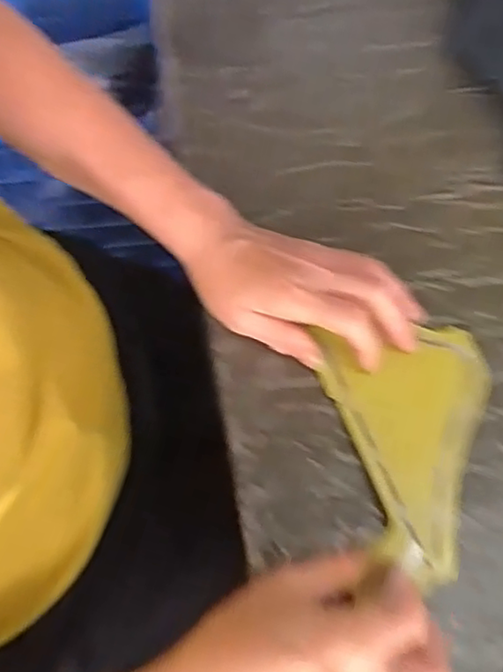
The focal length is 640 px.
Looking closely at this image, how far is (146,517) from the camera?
419mm

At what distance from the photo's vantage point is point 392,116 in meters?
0.507

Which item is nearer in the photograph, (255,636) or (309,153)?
(255,636)

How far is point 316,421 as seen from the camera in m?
0.391

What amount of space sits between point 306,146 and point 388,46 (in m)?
0.142

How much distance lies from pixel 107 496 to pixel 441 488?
20.5 centimetres

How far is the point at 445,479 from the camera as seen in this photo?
14.61 inches

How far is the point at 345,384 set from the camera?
15.68 inches

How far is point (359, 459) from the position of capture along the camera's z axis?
38.1cm

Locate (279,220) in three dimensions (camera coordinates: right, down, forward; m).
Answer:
(0.021, -0.083, 0.457)

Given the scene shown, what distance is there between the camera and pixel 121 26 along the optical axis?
3.389 feet

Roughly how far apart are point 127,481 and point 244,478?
98 millimetres

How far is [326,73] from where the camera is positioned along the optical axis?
1.740 feet

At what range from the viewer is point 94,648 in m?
0.389

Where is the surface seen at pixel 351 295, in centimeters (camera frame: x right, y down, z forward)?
(6.1, -2.4, 38.2)

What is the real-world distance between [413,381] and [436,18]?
1.183 feet

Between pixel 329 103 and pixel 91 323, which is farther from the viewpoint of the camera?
pixel 329 103

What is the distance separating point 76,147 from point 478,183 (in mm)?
296

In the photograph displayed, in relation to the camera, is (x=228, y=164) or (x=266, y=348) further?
(x=228, y=164)

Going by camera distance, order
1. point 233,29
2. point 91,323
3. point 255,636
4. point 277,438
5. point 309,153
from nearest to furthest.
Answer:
point 255,636 → point 277,438 → point 91,323 → point 309,153 → point 233,29

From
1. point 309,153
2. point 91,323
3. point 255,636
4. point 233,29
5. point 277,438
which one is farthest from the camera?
point 233,29

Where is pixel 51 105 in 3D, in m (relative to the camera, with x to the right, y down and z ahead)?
(-0.119, -0.137, 0.379)

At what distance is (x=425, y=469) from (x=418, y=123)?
0.936 feet
